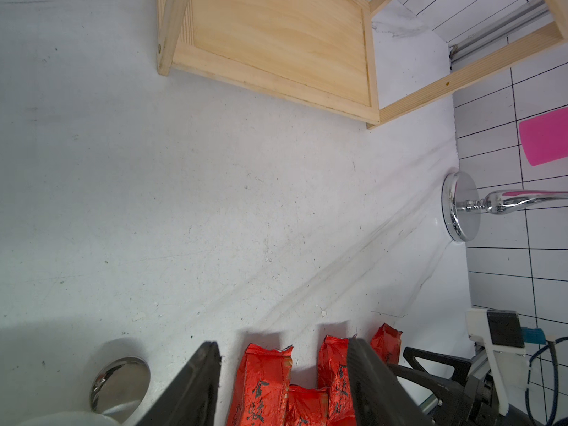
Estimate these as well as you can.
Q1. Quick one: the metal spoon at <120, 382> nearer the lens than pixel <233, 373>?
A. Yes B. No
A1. A

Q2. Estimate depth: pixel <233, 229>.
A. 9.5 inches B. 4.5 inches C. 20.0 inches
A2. A

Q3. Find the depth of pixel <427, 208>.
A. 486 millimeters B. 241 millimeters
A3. A

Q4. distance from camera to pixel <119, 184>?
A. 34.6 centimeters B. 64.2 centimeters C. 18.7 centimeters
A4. C

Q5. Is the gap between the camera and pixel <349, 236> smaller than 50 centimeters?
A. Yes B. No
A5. A

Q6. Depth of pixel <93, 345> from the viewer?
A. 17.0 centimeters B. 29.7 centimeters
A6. A

